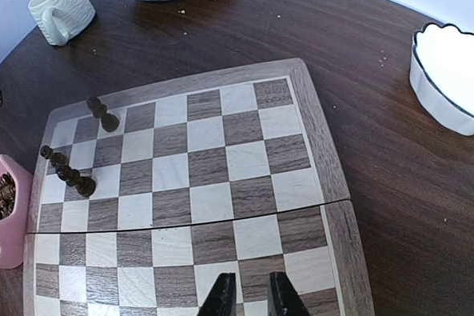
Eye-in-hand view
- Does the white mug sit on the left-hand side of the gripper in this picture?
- Yes.
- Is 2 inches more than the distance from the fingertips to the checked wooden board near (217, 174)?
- No.
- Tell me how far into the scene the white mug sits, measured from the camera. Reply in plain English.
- Measured from the camera, the white mug is 12.5 inches away.
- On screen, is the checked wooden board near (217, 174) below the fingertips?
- No.
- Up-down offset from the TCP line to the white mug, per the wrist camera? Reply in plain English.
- From the hand camera's perspective, the white mug is offset from the gripper centerline by 5.7 inches up.
